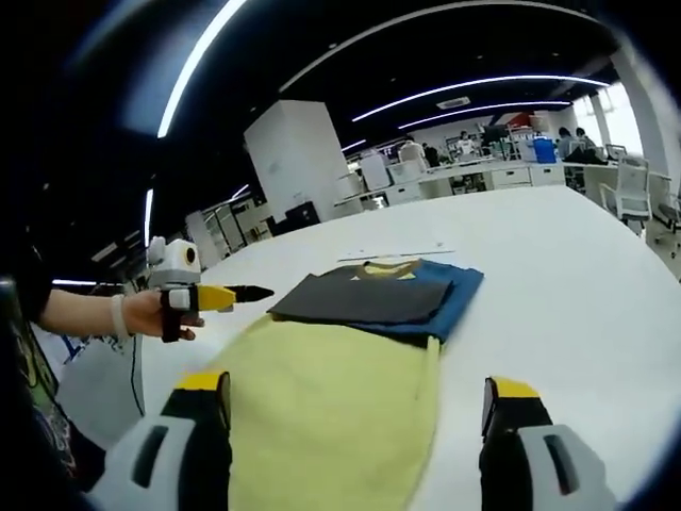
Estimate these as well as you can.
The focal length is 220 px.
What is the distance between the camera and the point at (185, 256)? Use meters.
0.248 meters.
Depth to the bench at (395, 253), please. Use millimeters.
471 millimeters.
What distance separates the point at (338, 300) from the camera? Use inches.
13.9 inches.
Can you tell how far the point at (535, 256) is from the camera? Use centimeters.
26.9 centimeters.
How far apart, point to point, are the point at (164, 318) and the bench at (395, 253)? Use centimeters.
44.0 centimeters.
